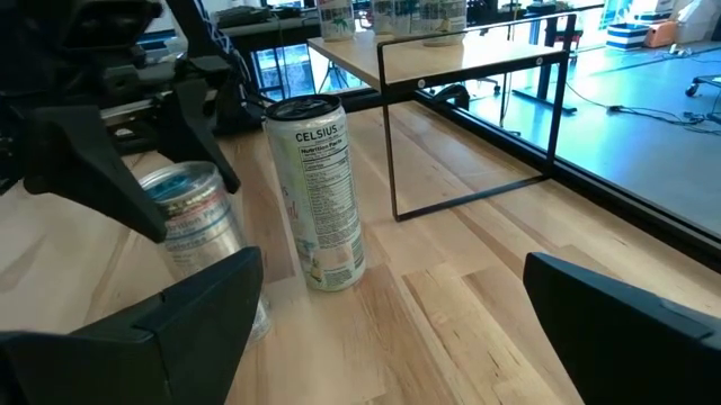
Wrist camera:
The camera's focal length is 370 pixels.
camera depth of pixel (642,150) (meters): 2.3
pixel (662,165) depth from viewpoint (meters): 2.1
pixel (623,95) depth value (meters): 3.1
